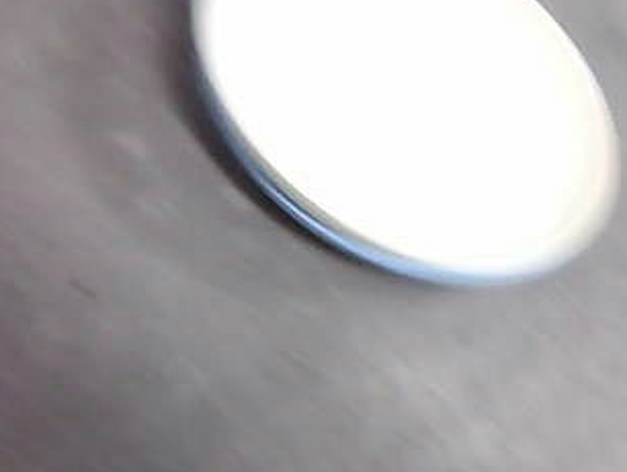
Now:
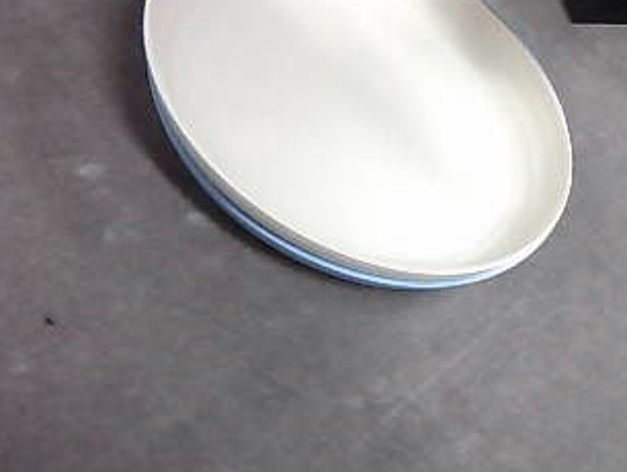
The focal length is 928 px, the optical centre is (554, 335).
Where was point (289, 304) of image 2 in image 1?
[318, 286]
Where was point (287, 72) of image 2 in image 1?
[330, 56]
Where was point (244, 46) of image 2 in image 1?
[289, 27]
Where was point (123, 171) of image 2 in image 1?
[163, 143]
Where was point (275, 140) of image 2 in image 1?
[314, 122]
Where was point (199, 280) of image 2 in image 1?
[231, 256]
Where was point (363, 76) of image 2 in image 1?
[404, 65]
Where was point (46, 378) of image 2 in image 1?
[75, 343]
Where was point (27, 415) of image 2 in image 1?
[55, 378]
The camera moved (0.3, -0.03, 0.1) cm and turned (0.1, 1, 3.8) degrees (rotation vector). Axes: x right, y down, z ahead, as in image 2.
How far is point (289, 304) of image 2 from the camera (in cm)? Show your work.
Match in image 1: (318, 286)
Lens distortion: small
With the camera's turn undone = (318, 286) rotated by (-0.1, -1, -3.8) degrees = (298, 304)
Parallax in x = 298 - 289 = 9 px, too small to triangulate
Depth by eye ≈ 39.2 cm
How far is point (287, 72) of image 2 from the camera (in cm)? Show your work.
Match in image 1: (330, 56)
Lens distortion: small
With the camera's turn undone = (330, 56) rotated by (-0.1, -1, -3.8) degrees = (295, 73)
Parallax in x = 295 - 287 = 8 px, too small to triangulate
Depth by eye ≈ 44.0 cm
